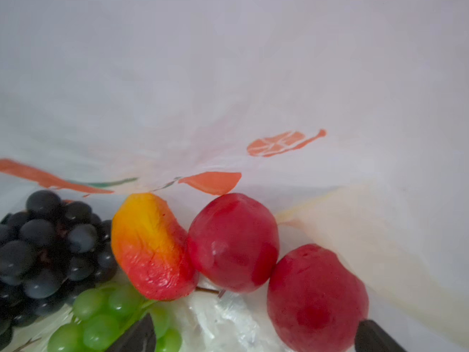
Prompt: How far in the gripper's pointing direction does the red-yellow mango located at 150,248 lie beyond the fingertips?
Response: 2.5 inches.

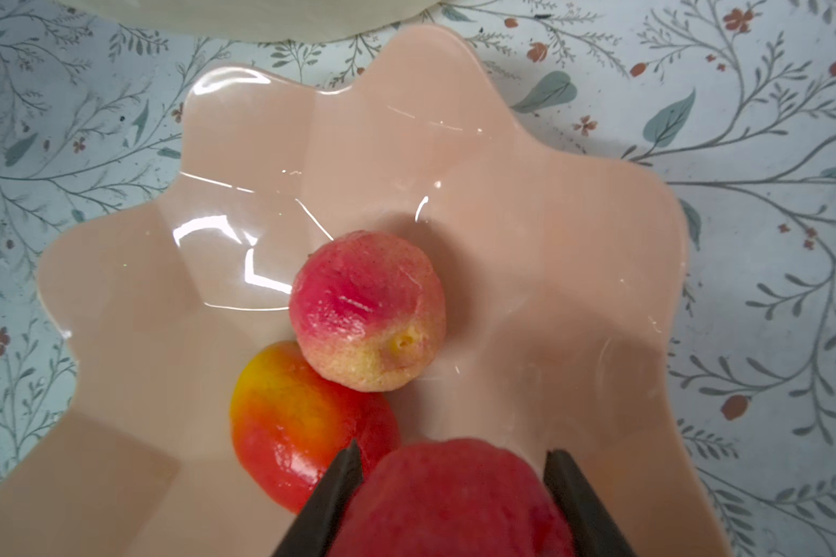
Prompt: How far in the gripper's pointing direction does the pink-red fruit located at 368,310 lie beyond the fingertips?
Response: 1.7 inches.

